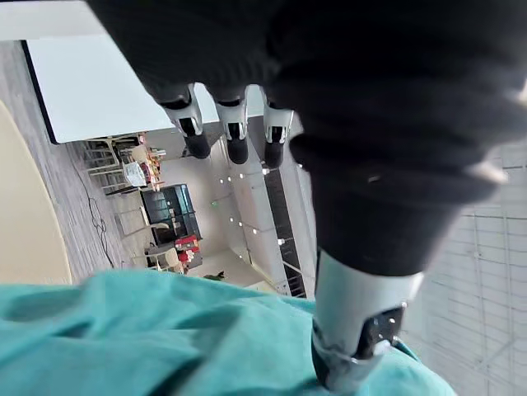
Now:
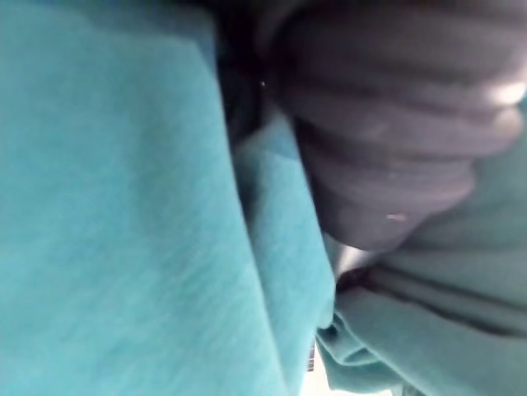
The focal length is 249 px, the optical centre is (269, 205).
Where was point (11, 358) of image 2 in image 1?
out of view
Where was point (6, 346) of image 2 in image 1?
out of view
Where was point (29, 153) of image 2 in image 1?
out of view
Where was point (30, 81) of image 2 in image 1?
out of view
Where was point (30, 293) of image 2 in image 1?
out of view
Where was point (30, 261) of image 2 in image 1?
out of view
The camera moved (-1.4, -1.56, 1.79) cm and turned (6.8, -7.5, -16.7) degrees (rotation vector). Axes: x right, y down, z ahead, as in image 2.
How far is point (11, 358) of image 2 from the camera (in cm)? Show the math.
Match in image 1: out of view, so can't triangulate
Depth ≈ 2.7 cm
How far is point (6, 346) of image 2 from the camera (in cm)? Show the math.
Match in image 1: out of view, so can't triangulate
Depth ≈ 2.7 cm
